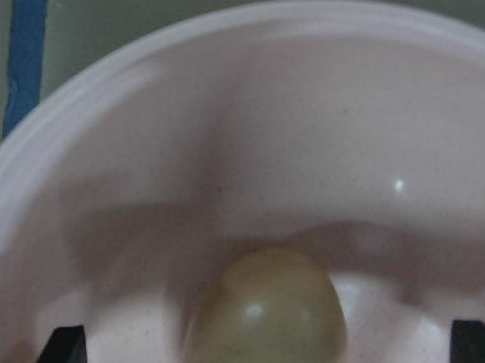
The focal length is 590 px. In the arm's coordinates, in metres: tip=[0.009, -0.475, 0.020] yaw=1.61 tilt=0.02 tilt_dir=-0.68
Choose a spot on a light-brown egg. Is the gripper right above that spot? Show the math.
Light-brown egg: at (266, 335)
Going straight down, the gripper lands at: (263, 339)
Gap right in the picture: about 0.000 m
Gap up in the picture: about 0.008 m
Picture right, in the arm's axes = (cos(yaw), sin(yaw)) = (cos(1.61), sin(1.61)) = (-0.039, 0.999)
Picture up, in the arm's axes = (-sin(yaw), cos(yaw)) = (-0.999, -0.039)
Move = gap right * picture right + gap up * picture up = 0.000 * (-0.039, 0.999) + 0.008 * (-0.999, -0.039) = (-0.008, 0.000) m
New position = tip + move = (0.009, -0.475) + (-0.008, 0.000) = (0.001, -0.475) m
Distance to move = sqrt((-0.008)^2 + 0.000^2) = 0.008 m
Lined up (within 0.02 m)? 0.008 < 0.02, so yes
